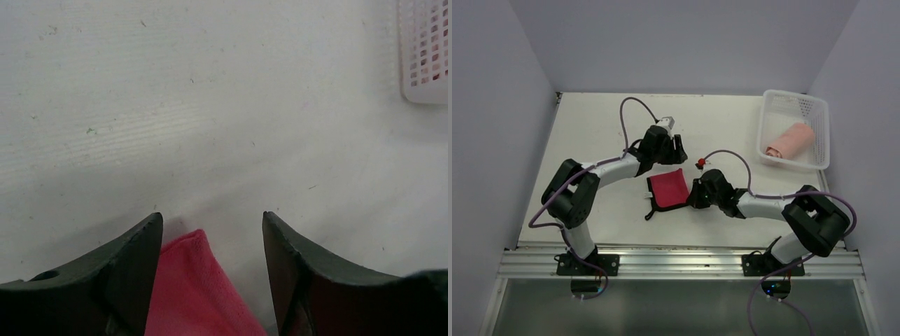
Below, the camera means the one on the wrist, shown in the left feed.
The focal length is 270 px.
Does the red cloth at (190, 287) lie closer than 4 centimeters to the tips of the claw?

no

